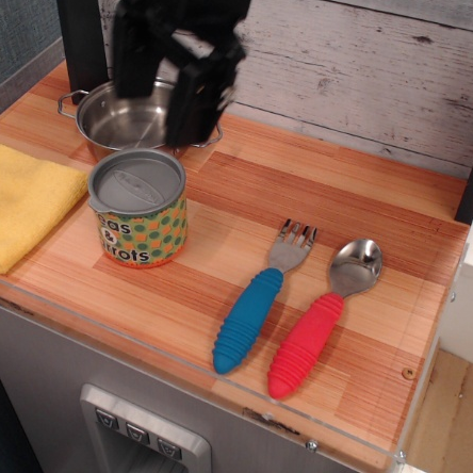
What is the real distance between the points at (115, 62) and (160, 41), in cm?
3.7
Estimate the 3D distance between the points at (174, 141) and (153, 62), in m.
0.065
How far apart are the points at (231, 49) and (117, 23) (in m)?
0.083
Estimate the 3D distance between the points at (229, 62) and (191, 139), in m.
0.057
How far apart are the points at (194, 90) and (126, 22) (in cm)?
6.6
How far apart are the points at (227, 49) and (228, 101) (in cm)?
2.7
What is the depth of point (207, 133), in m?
0.352
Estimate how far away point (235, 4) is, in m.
0.334
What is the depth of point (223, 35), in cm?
31.7
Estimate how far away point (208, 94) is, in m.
0.322
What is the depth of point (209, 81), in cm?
31.9
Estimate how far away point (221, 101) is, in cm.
31.8
